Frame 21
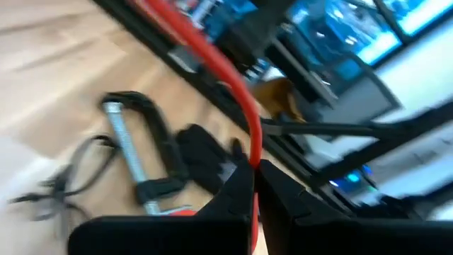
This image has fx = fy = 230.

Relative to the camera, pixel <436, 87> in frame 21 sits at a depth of 248cm.
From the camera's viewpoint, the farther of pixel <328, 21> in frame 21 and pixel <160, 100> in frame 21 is pixel <328, 21> in frame 21.
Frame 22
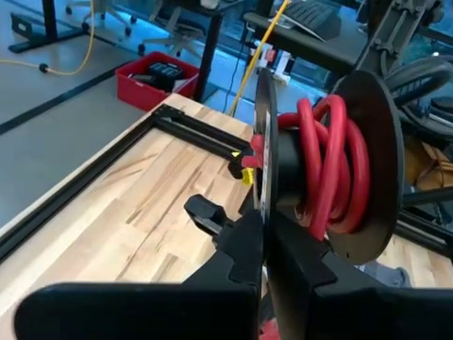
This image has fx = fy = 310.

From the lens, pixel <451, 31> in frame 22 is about 286cm away.
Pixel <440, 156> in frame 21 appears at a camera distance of 294cm.
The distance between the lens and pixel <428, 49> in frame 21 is 269cm.
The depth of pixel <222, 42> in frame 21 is 40cm.
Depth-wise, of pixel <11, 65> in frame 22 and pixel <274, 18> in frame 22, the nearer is pixel <274, 18> in frame 22.
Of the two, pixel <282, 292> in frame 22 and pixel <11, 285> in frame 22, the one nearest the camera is pixel <282, 292> in frame 22.
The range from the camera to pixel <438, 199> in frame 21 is 60cm.
